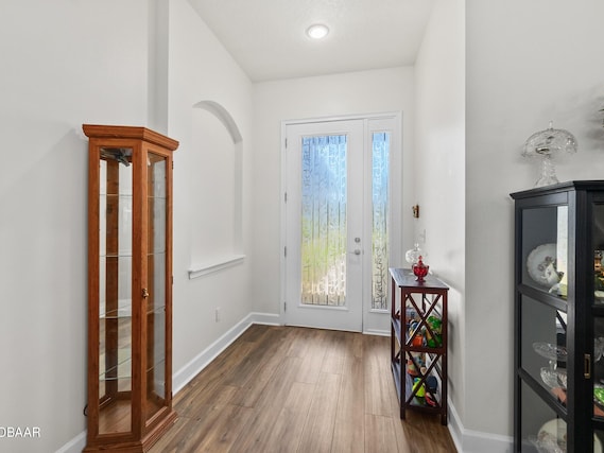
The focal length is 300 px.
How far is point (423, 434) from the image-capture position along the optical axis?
189cm

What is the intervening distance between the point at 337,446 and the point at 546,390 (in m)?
1.11

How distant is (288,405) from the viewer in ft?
7.04

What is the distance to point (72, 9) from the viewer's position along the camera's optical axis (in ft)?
5.04

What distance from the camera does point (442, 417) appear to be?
198 centimetres

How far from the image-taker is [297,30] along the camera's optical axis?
282 cm

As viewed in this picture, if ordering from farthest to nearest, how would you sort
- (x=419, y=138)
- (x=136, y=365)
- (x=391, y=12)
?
(x=419, y=138)
(x=391, y=12)
(x=136, y=365)

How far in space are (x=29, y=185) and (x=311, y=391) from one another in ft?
7.24

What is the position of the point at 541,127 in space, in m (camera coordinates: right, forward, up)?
(1.29, 1.66, 0.53)

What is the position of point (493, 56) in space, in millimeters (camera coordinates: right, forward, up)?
(1056, 1701, 943)

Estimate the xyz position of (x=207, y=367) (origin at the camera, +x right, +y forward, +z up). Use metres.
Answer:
(-0.86, 2.69, -1.27)

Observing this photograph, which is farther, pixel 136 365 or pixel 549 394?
pixel 136 365

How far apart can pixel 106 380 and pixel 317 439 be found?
1.28 meters

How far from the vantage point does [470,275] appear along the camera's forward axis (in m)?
1.73

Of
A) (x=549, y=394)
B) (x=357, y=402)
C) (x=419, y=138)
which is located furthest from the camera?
(x=419, y=138)

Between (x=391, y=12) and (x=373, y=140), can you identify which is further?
(x=373, y=140)

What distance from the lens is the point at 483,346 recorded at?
1.71 meters

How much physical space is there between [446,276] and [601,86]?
1.32m

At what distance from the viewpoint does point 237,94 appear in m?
3.41

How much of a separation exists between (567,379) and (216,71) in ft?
10.9

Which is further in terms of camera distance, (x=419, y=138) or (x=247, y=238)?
(x=247, y=238)

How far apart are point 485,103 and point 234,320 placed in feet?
9.80

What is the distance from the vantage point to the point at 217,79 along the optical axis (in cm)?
296
